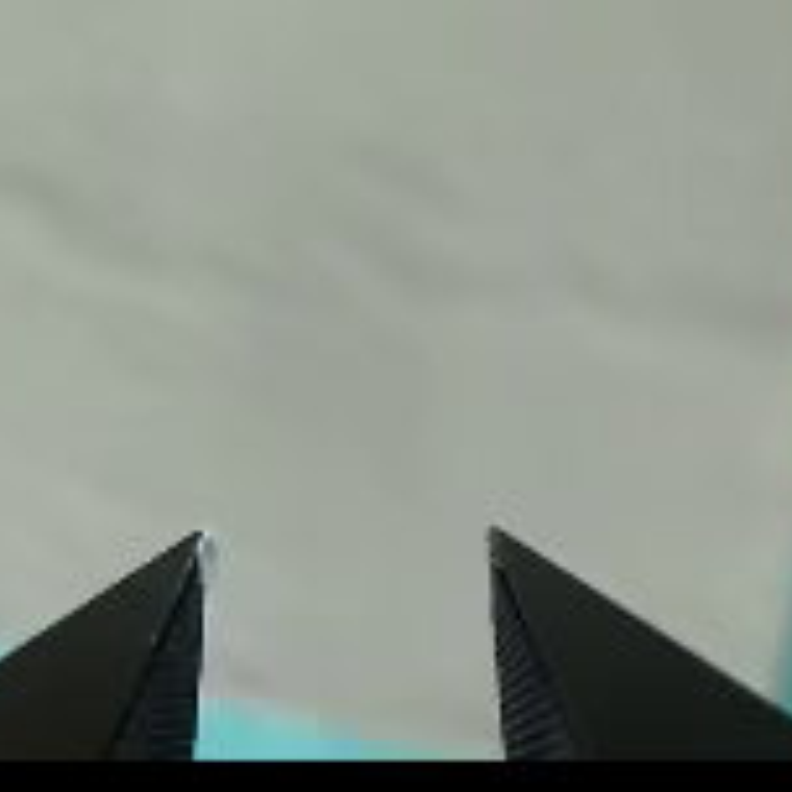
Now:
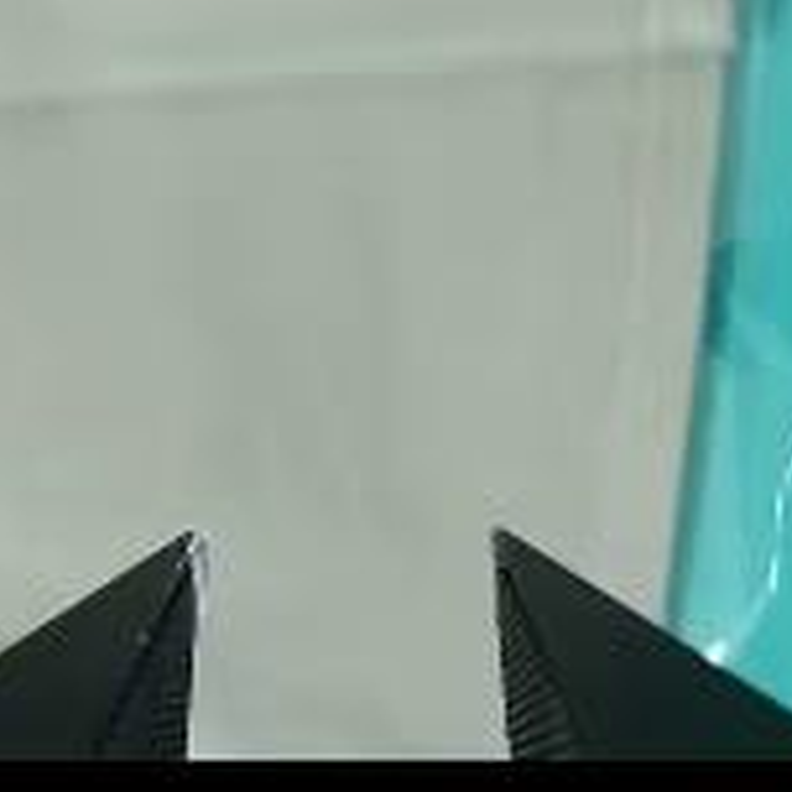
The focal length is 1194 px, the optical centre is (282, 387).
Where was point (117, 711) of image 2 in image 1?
on the gripper
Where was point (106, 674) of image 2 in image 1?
on the gripper
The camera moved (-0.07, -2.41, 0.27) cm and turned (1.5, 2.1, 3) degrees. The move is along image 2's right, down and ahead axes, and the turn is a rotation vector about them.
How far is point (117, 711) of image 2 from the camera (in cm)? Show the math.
Same point in image 1: it moves with the camera, so can't triangulate
Depth: about 12.5 cm
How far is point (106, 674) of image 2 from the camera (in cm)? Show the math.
Same point in image 1: it moves with the camera, so can't triangulate
Depth: about 12.3 cm
